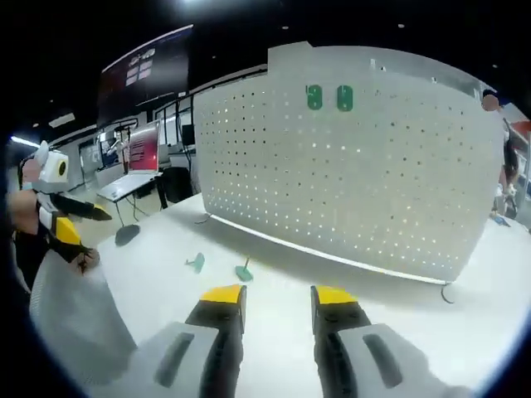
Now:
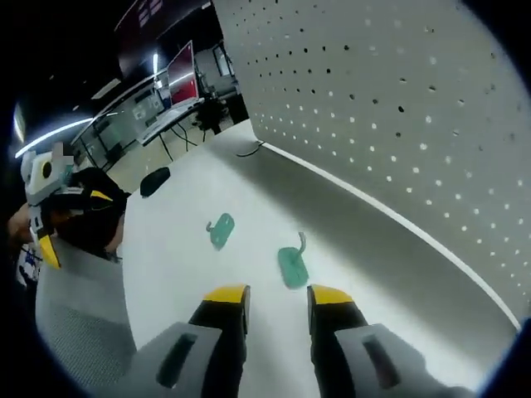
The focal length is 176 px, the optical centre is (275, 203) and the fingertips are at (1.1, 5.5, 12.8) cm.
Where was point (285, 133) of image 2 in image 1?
[228, 209]
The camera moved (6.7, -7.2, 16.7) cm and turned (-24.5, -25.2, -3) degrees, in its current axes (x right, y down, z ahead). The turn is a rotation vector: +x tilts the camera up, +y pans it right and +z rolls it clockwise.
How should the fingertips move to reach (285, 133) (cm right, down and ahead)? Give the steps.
In image 1: (228, 209)
Lens distortion: too large to triangulate
Depth by eye ≈ 27.1 cm
Right of the camera ≈ 1.6 cm
Down from the camera ≈ -11.4 cm
From the fingertips = (right, down, depth) − fingertips = (1.6, -11.4, 27.1) − (1.1, 5.5, 12.8) = (0.5, -16.9, 14.3) cm
Between the fingers? no
